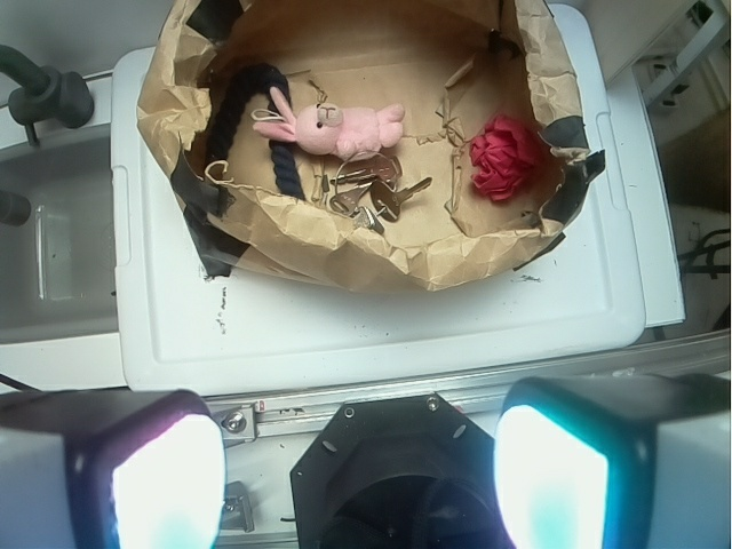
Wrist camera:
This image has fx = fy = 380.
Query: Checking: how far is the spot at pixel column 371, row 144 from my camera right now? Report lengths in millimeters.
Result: The spot at pixel column 371, row 144 sits about 280 millimeters away.
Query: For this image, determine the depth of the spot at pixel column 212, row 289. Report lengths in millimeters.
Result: 292 millimeters or so.
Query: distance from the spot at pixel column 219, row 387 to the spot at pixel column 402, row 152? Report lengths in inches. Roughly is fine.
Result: Close to 9 inches.
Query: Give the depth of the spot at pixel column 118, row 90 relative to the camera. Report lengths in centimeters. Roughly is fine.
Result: Maybe 31 centimeters.
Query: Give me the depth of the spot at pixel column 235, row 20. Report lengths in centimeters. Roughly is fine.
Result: I'd estimate 23 centimeters.
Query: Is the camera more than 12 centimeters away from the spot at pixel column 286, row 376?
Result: Yes
